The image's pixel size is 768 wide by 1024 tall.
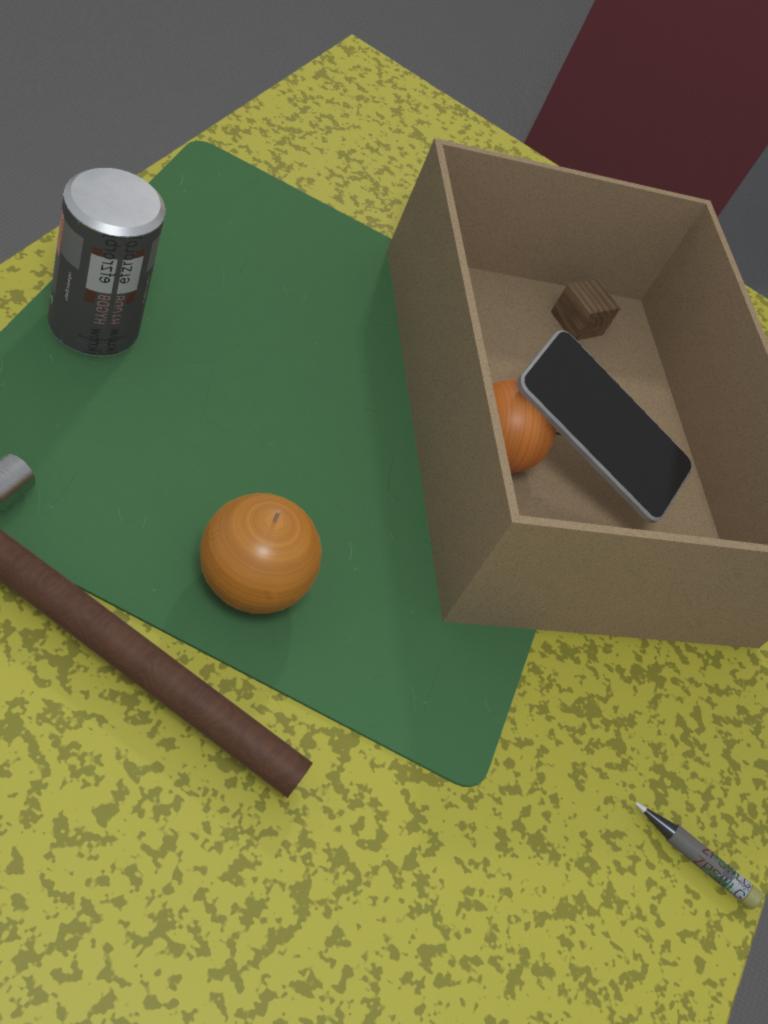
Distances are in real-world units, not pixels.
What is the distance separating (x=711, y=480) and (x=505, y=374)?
19.1cm

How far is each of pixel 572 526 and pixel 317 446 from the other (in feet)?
0.726

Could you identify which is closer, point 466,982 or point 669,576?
point 466,982

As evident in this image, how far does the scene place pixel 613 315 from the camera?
100.2cm

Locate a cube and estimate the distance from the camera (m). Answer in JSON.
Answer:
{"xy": [585, 309], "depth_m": 0.982}

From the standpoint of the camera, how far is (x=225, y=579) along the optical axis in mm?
693

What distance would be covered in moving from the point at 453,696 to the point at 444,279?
0.315 meters

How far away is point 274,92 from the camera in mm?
1094

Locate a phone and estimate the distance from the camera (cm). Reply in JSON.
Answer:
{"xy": [605, 425], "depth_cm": 84.9}

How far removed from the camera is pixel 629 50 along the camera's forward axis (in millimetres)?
2228

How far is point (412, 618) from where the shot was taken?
77.6 centimetres

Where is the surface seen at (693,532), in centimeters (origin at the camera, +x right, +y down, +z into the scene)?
(24.9, 1.6, 91.2)

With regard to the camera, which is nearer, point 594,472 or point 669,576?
point 669,576

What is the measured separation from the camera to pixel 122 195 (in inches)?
29.52

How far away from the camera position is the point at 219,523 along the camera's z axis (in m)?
0.699

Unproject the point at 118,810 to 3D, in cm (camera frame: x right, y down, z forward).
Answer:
(-14.9, 16.7, 63.6)

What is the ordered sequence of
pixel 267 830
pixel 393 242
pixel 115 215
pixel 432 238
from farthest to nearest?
pixel 393 242
pixel 432 238
pixel 115 215
pixel 267 830

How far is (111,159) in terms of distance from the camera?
2154mm

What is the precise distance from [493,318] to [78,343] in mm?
365
